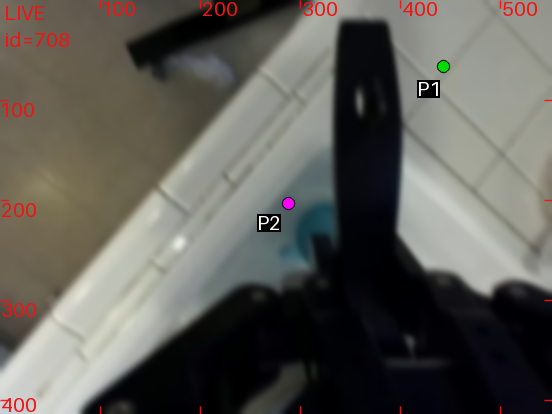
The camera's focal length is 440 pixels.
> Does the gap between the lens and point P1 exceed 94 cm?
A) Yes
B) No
B
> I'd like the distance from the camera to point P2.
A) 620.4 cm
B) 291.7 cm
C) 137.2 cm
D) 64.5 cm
D
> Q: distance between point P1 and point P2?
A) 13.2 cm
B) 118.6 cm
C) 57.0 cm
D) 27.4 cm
D
